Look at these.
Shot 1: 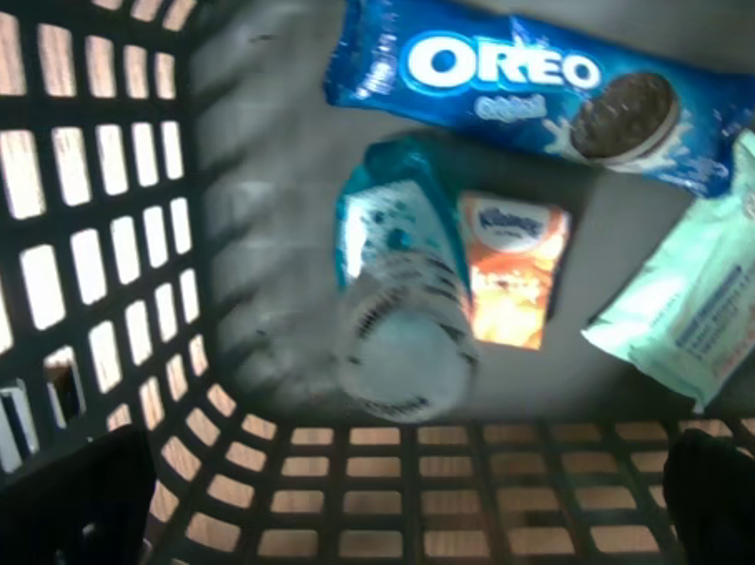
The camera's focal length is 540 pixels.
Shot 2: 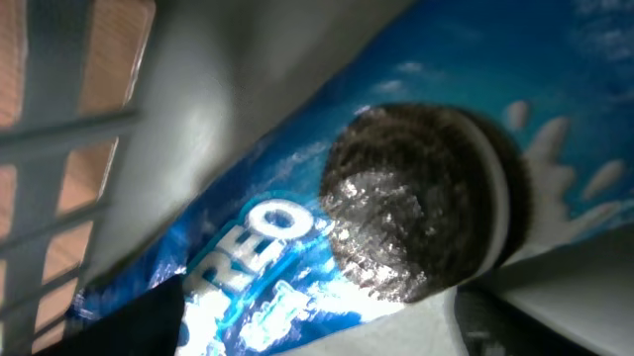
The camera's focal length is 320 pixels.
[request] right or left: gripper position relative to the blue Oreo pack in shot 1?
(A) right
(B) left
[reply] B
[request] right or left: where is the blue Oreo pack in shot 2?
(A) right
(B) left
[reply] A
